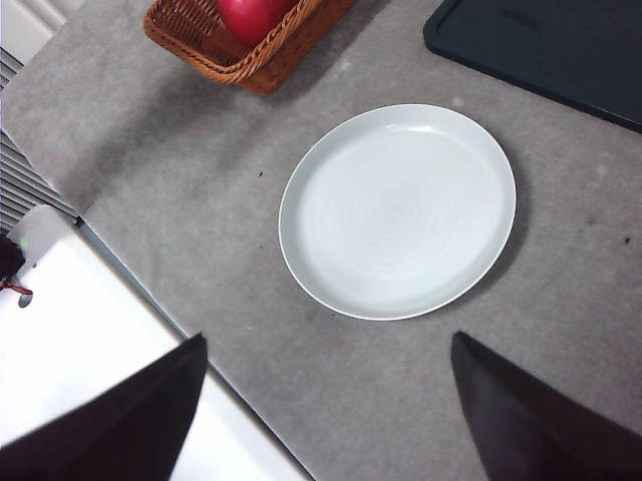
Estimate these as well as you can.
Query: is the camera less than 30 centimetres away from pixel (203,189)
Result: no
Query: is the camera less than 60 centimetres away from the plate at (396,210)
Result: yes
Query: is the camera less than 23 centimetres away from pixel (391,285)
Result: no
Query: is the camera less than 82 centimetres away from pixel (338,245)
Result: yes
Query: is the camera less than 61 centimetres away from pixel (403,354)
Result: yes
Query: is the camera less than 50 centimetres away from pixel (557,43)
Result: yes
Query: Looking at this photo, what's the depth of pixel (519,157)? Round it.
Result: 35 centimetres
